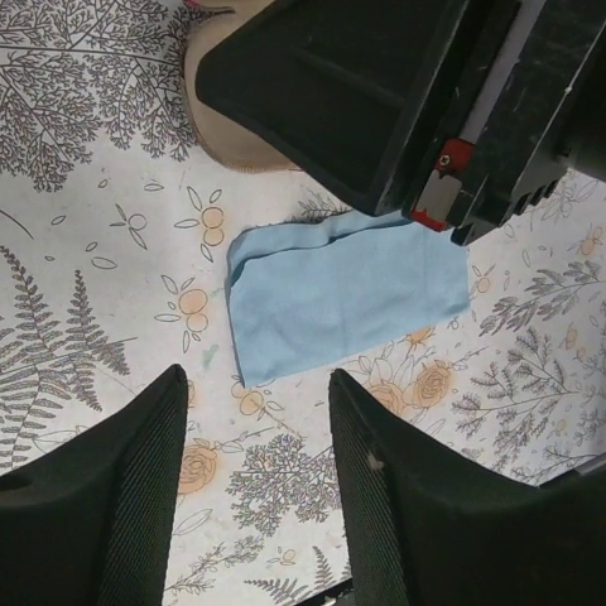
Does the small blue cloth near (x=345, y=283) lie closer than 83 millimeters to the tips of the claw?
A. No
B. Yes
A. No
